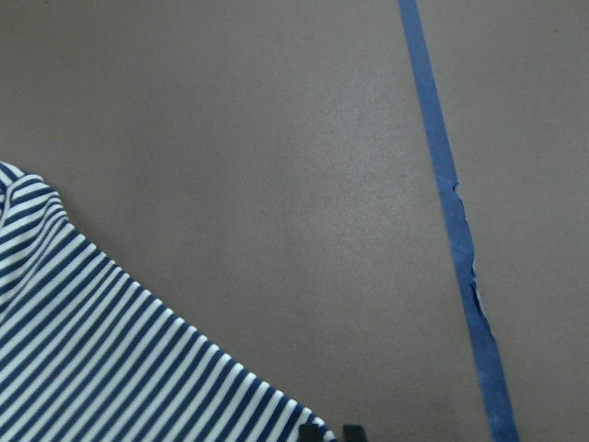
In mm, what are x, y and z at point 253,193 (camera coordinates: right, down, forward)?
(-20, -12, 203)

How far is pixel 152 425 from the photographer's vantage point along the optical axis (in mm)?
160

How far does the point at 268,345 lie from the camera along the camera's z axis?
17.5 cm

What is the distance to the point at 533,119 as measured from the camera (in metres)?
0.212

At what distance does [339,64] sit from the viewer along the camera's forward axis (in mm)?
232

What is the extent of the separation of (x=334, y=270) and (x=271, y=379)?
52 mm

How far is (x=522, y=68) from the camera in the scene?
225 millimetres

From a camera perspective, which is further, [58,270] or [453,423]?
[58,270]

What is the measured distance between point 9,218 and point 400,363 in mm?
181

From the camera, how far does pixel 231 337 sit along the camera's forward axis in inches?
6.97

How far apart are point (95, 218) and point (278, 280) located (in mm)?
93

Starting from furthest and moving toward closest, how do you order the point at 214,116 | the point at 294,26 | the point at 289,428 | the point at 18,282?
the point at 294,26 → the point at 214,116 → the point at 18,282 → the point at 289,428

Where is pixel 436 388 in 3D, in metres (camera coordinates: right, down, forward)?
(0.055, 0.066, 0.166)

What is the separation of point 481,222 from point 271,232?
3.74 inches

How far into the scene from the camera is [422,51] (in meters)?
0.233

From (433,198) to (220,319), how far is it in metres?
0.111

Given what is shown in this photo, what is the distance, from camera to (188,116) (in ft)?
0.732

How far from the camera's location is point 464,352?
0.171 meters

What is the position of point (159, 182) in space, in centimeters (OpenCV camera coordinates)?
(-6.6, -1.8, 20.8)

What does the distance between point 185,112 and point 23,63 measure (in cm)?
10.5

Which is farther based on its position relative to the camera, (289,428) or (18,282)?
(18,282)

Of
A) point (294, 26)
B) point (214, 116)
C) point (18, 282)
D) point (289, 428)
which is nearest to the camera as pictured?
point (289, 428)

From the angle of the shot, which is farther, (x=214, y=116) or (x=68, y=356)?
(x=214, y=116)
